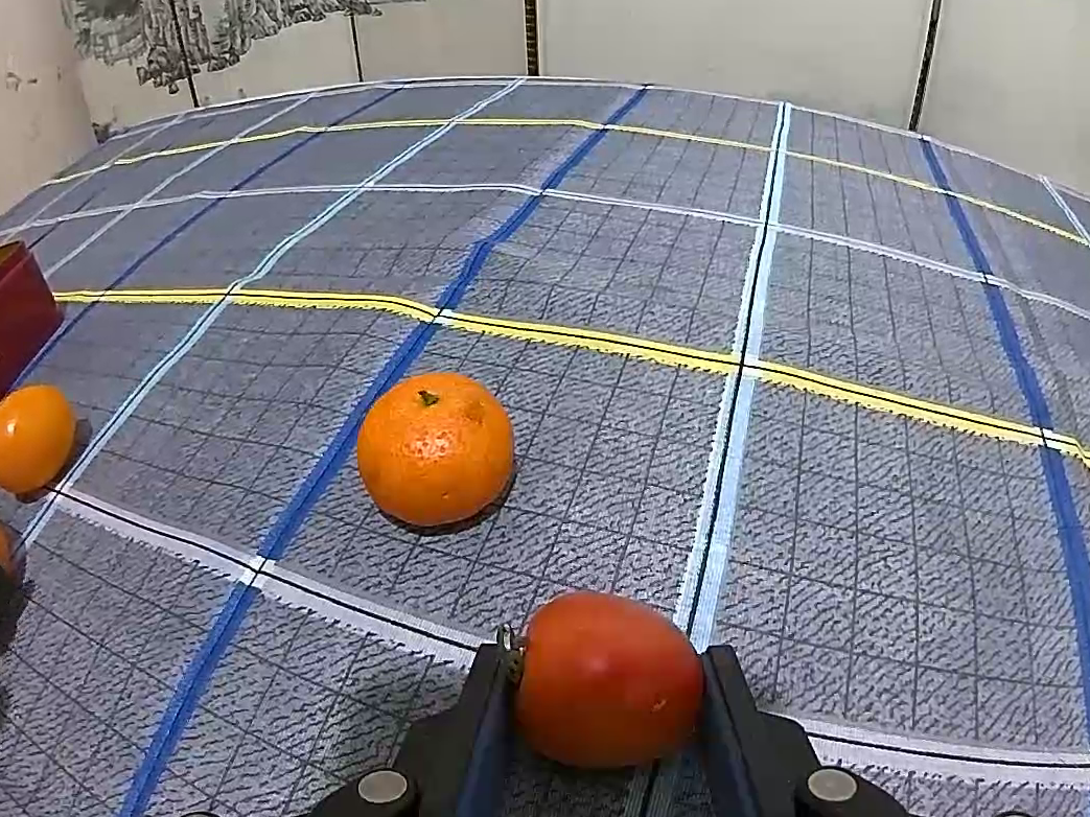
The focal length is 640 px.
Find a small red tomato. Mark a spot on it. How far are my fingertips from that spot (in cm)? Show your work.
Where the fingertips would meet: pixel (608, 677), depth: about 12.9 cm
Small red tomato: pixel (610, 678), depth: about 10.0 cm
Ahead = object depth - fingertip depth = 10.0 - 12.9 = -2.9 cm
Right of the fingertips: about 0.0 cm
Down from the fingertips: about -0.8 cm
Distance = sqrt(ahead^2 + right^2 + down^2) = sqrt((-2.9)^2 + 0.0^2 + (-0.8)^2) = 3.0 cm
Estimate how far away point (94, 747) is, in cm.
11.0
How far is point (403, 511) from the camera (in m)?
0.143
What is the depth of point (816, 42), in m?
0.590
